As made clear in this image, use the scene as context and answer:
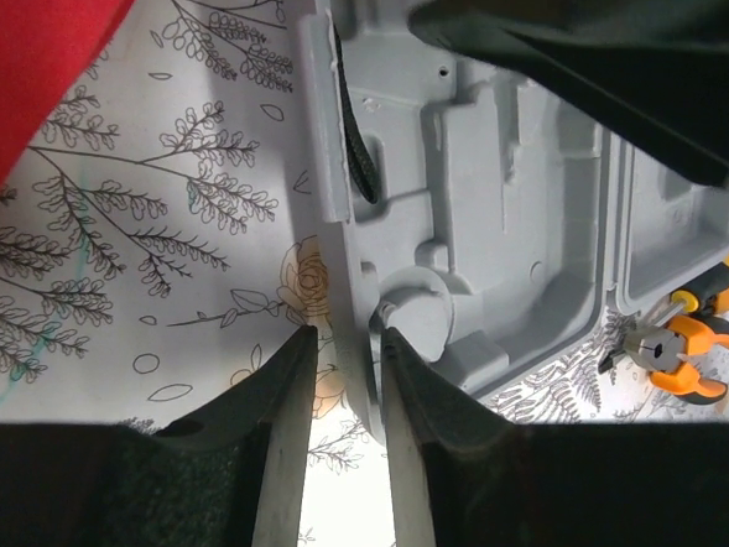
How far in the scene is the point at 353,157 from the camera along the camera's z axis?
134mm

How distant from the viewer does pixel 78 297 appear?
0.369ft

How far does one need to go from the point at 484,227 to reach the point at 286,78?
7.8 centimetres

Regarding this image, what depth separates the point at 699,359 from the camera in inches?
13.31

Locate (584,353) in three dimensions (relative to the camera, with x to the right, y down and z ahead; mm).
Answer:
(113, 41, 248)

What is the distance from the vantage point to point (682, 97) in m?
0.079

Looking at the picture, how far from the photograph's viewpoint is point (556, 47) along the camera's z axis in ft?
0.292

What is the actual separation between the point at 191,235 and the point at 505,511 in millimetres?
106

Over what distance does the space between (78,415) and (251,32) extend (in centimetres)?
10.6

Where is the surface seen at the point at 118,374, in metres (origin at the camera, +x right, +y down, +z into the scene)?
(-0.063, 0.026, 0.121)

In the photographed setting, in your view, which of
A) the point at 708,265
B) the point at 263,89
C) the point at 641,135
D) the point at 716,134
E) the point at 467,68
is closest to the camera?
the point at 716,134

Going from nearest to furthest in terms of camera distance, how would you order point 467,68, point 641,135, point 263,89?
point 641,135, point 263,89, point 467,68

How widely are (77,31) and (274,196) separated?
0.063m

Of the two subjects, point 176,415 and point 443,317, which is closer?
point 176,415

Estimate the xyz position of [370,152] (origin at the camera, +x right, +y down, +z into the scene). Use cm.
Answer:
(0.2, -3.5, 14.0)

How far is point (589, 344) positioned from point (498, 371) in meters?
0.101

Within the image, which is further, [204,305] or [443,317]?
[443,317]

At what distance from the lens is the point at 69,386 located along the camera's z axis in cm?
11.6

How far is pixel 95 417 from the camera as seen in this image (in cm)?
12.1

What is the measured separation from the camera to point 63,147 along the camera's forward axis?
0.343 feet

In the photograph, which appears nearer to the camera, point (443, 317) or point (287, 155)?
point (287, 155)

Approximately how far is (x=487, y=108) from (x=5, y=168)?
127mm

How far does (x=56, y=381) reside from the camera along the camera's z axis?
0.373 feet
